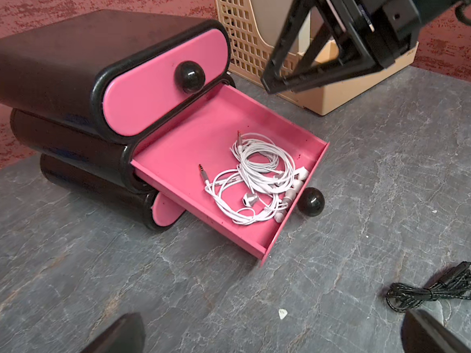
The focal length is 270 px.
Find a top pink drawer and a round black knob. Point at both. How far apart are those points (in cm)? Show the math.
Top pink drawer: pixel (143, 94), depth ≈ 24.9 cm
Round black knob: pixel (188, 73), depth ≈ 26.9 cm
Offset in the image plane ≈ 4.3 cm
Depth offset = 26.9 − 24.9 = 2.0 cm
Total distance = √(offset in the image plane² + depth offset²) = √(4.3² + 2.0²) = 4.7 cm
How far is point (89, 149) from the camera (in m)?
0.269
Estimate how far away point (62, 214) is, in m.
0.361
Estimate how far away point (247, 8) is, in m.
0.531
